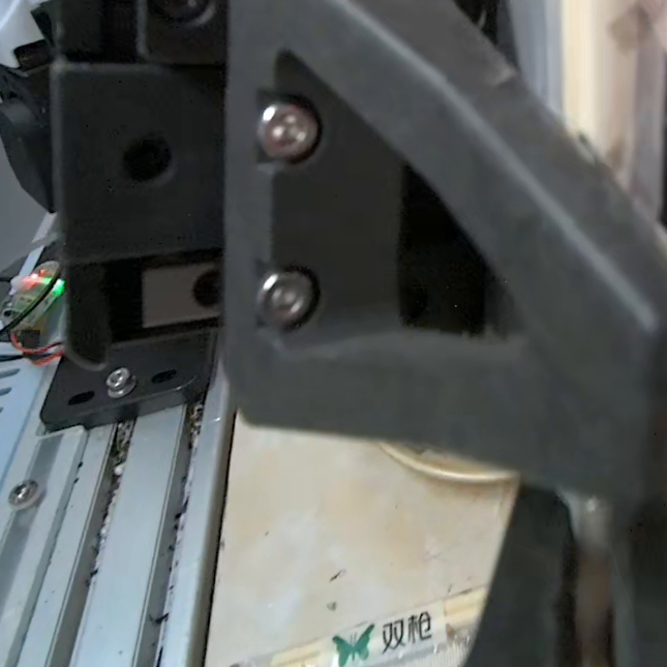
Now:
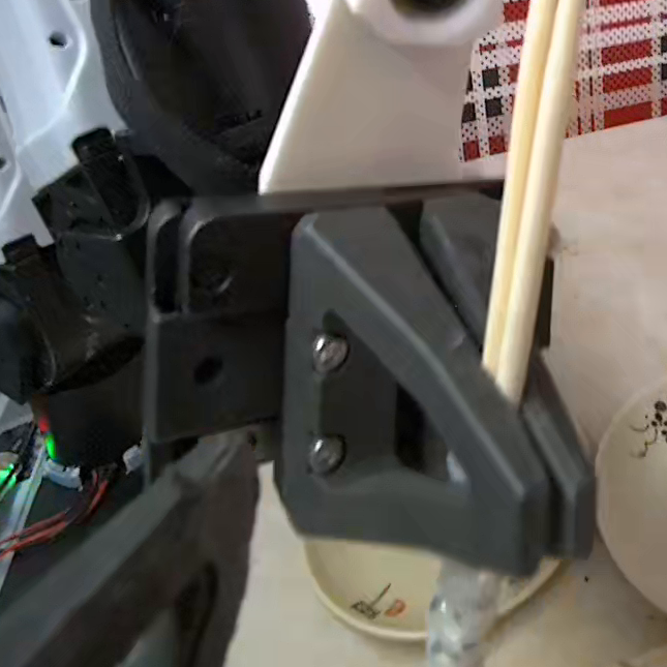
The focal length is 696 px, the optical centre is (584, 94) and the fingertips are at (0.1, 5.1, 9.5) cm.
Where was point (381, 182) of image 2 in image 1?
out of view
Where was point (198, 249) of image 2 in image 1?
out of view
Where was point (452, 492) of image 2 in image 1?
[492, 348]
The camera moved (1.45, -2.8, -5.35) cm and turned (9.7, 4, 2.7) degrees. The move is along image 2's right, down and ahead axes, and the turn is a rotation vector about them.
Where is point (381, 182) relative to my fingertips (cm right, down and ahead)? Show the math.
Match in image 1: out of view, so can't triangulate
Estimated depth ≈ 19.1 cm
Right of the camera = (x - centre x) × depth / focal length = (381 - 584) × 19.1 / 696 = -5.6 cm
Down from the camera = (y - centre y) × depth / focal length = (182 - 94) × 19.1 / 696 = 2.4 cm
Offset = (right, down, depth) - fingertips = (-5.6, 2.4, 19.1) - (0.1, 5.1, 9.5) = (-5.7, -2.7, 9.6) cm
Between the fingers? no
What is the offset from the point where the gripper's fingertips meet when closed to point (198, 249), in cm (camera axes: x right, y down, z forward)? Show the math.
Match in image 1: out of view, so can't triangulate
Estimated depth ≈ 14.7 cm
Right of the camera ≈ -8.2 cm
Down from the camera ≈ 3.1 cm
Offset = (right, down, depth) - fingertips = (-8.2, 3.1, 14.7) - (0.1, 5.1, 9.5) = (-8.3, -2.0, 5.2) cm
Between the fingers? no
